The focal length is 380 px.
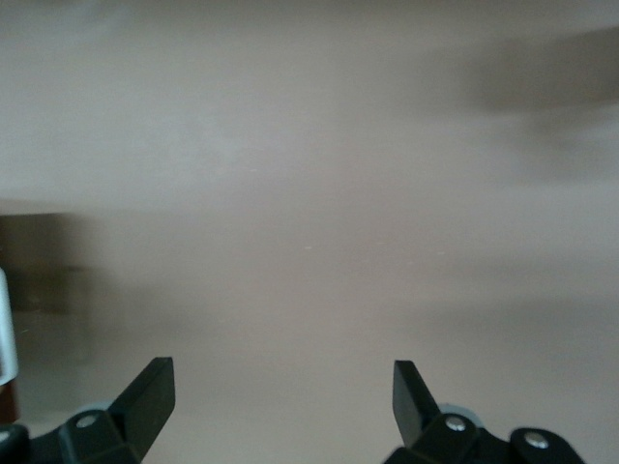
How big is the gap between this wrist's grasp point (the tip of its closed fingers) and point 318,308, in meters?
0.430

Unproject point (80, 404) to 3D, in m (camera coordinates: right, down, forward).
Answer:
(-0.418, 0.309, 0.669)

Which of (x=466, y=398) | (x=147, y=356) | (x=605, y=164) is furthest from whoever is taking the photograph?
(x=147, y=356)

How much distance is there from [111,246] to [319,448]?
0.485 meters

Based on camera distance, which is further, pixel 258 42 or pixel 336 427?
pixel 336 427

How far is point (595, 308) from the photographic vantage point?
53.8 cm

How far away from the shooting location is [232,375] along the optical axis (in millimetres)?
625

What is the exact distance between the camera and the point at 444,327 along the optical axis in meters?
0.569

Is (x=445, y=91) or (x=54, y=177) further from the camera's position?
(x=54, y=177)

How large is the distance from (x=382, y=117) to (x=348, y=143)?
0.060 metres

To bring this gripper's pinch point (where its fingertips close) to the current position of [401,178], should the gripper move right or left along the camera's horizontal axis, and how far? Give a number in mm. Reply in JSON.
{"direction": "right", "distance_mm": 142}

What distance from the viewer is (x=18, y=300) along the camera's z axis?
2.141 ft

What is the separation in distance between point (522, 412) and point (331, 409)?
29.7cm

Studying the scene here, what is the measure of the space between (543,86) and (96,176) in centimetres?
68.0

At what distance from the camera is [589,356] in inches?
21.61

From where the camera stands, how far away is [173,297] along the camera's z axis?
2.023 feet

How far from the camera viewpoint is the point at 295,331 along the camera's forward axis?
599 mm

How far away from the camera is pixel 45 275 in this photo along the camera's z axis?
2.099 ft

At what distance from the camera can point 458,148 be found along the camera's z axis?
0.529m

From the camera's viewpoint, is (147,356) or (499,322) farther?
(147,356)

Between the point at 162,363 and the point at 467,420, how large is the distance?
11.0 centimetres

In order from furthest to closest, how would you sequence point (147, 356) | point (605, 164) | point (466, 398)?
1. point (147, 356)
2. point (466, 398)
3. point (605, 164)

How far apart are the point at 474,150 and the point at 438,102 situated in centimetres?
8.4

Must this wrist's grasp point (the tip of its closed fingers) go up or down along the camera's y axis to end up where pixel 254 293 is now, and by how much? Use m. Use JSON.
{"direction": "down", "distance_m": 0.036}

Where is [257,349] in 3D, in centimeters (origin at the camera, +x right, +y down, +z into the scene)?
(-8.9, 19.0, 61.2)

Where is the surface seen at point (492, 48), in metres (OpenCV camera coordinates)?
(0.246, -0.252, 0.505)

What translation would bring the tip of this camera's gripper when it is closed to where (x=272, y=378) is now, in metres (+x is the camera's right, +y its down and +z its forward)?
(-0.055, 0.180, 0.453)
